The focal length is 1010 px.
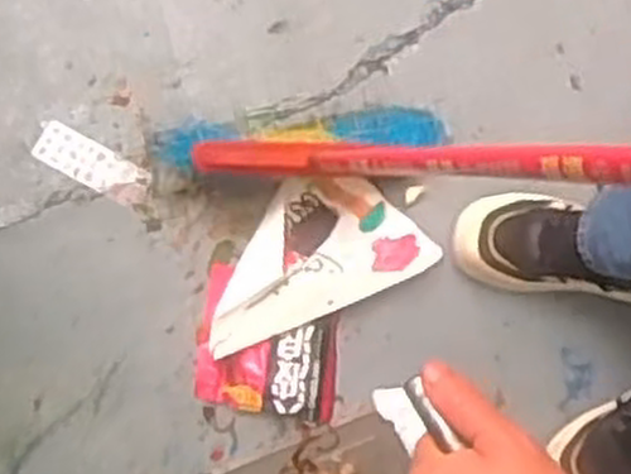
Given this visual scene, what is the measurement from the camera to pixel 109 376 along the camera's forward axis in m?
1.11

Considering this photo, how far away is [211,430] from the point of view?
1093mm

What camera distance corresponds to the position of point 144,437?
108.9cm

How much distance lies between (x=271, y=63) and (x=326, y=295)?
28.8 centimetres

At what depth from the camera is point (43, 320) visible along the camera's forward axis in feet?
3.69

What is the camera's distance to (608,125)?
3.971 ft

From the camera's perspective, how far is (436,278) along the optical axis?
1.13 metres

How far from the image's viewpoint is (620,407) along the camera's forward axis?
105.4cm

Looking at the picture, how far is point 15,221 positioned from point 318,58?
40.2cm

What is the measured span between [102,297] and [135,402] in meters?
0.12

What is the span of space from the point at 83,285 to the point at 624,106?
67.1 centimetres

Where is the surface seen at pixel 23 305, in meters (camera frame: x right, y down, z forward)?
(-0.328, 0.076, 1.126)

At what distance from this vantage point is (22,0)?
47.10 inches

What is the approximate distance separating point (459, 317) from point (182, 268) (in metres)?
0.31

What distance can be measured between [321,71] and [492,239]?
0.936ft

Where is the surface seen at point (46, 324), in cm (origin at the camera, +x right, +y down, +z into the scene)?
(-30.2, 9.7, 112.4)

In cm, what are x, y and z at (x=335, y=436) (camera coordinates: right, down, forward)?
(2.1, 21.4, 110.1)

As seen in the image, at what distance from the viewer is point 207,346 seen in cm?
109.0
